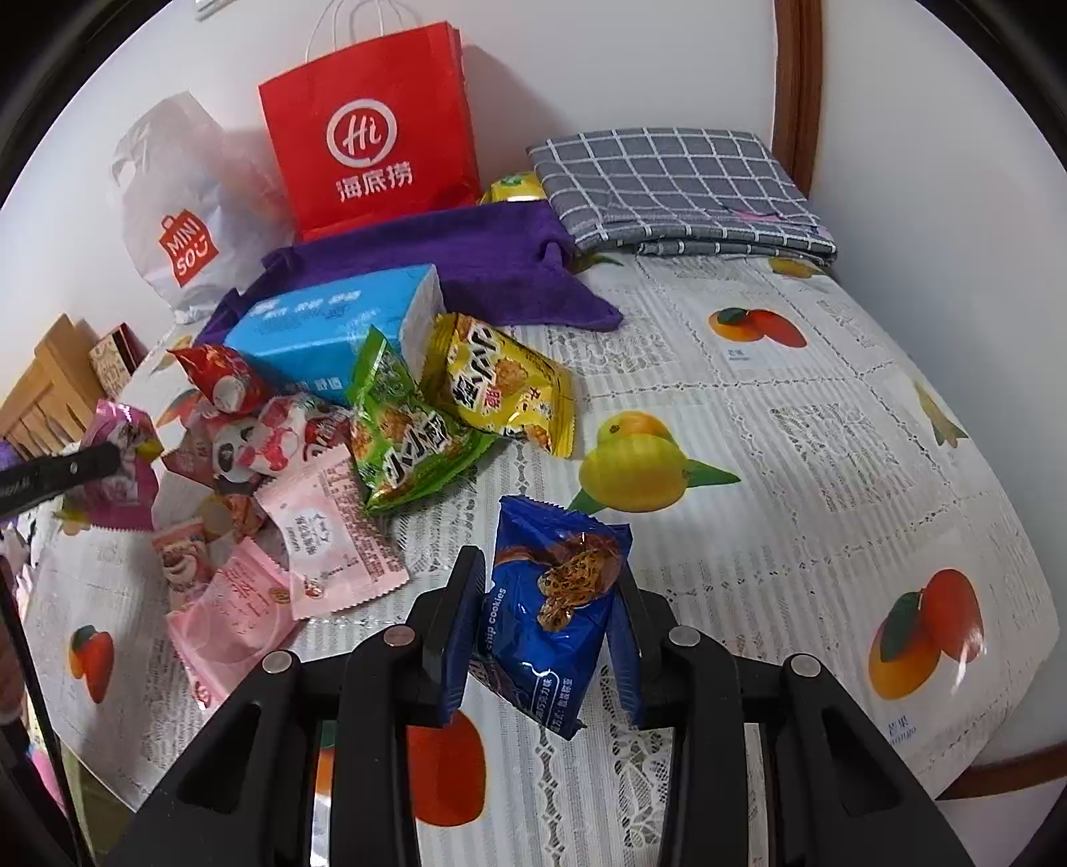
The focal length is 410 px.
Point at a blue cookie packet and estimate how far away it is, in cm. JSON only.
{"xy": [546, 609], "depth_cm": 9.3}
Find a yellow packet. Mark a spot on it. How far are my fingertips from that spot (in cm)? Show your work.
Where the fingertips would meet: pixel (546, 567), depth ≈ 12.9 cm
Yellow packet: pixel (479, 374), depth ≈ 18.9 cm
Ahead = object depth − fingertip depth = 18.9 − 12.9 = 6.0 cm
Right of the fingertips ≈ -3.1 cm
Down from the fingertips ≈ -7.4 cm
Total distance = √(ahead² + right² + down²) = √(6.0² + (-3.1)² + (-7.4)²) = 10.0 cm
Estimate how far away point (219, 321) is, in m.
0.29
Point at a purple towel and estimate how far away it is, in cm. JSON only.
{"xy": [501, 257], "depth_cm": 35.6}
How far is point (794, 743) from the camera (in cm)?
4.5
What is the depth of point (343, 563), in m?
0.15
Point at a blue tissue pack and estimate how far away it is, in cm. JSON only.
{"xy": [301, 338], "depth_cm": 19.8}
